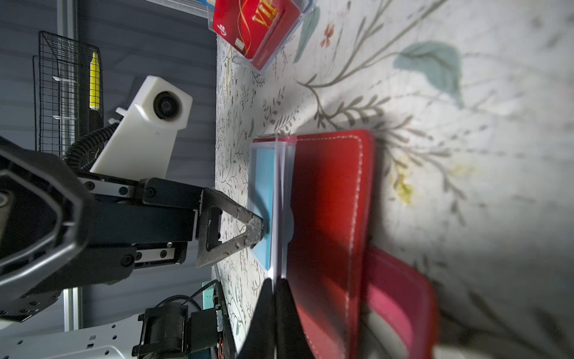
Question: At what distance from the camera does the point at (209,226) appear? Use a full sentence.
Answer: Along the camera's viewing axis, the point at (209,226) is 18.0 centimetres out.

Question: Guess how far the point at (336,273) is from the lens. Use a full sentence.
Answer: The distance between the lens and the point at (336,273) is 8.3 centimetres.

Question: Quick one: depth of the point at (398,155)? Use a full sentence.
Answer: From the lens, the point at (398,155) is about 6.7 centimetres away.

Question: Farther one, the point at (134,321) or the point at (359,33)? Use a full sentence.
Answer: In terms of distance to the camera, between the point at (134,321) and the point at (359,33) the larger belongs to the point at (134,321).

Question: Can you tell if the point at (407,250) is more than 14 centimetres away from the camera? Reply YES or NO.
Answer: NO

